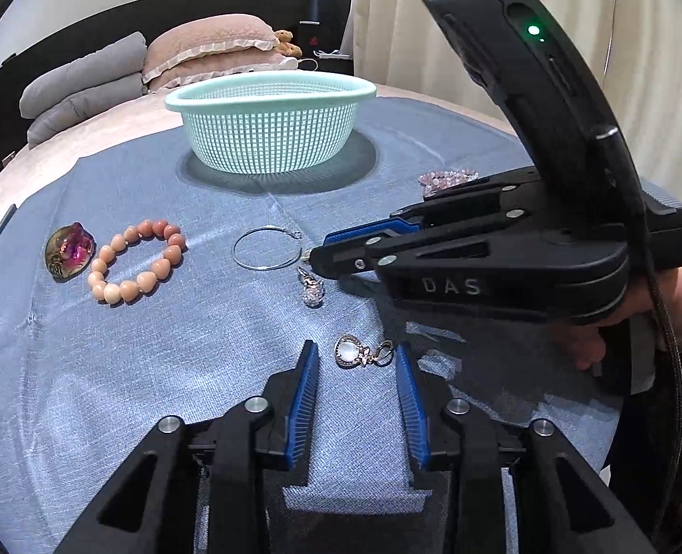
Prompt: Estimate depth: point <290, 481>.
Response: about 8.6 centimeters

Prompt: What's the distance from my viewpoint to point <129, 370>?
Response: about 10.8 centimeters

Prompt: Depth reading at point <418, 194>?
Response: about 23.9 centimeters

